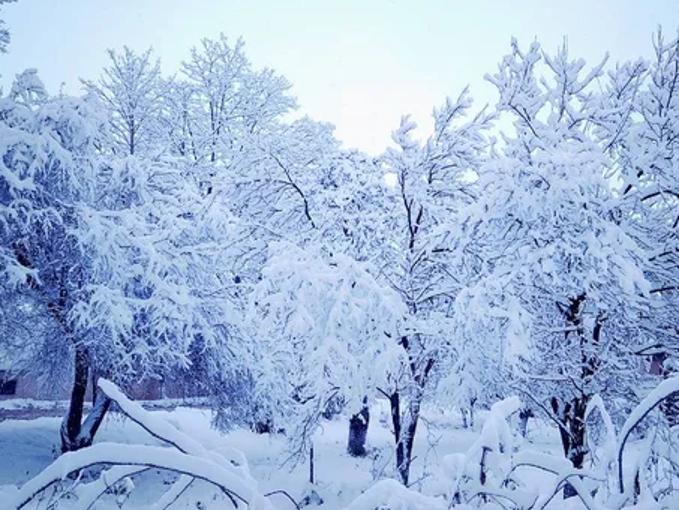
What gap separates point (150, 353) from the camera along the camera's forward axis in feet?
29.0

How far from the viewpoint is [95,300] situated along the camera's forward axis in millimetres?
7734

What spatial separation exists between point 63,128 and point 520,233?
7009mm

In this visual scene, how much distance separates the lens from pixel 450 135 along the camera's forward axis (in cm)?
830

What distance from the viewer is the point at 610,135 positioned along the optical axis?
21.0 ft

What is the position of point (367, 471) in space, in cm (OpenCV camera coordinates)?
(67, 486, 1167)

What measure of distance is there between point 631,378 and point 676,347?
2.18 ft

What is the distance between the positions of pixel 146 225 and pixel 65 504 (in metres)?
7.35

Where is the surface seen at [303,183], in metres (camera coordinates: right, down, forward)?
(-0.63, -1.28, 9.02)

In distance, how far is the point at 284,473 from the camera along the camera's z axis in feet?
36.0

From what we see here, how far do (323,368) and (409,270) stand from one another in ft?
7.03

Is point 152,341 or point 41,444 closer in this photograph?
point 152,341

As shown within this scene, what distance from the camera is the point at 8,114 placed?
8.18 metres

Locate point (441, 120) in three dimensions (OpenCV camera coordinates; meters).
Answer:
(1.74, -2.28, 8.33)

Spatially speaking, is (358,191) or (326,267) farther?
(358,191)

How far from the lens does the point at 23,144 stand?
7.69 meters

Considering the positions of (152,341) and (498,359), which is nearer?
(498,359)

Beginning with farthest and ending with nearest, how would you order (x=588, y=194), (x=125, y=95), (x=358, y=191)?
(x=125, y=95) > (x=358, y=191) > (x=588, y=194)

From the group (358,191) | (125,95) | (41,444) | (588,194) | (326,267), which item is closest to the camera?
(588,194)

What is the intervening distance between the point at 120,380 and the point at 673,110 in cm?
897

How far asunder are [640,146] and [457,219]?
2.38m

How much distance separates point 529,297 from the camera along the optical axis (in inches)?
246

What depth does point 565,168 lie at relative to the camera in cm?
522
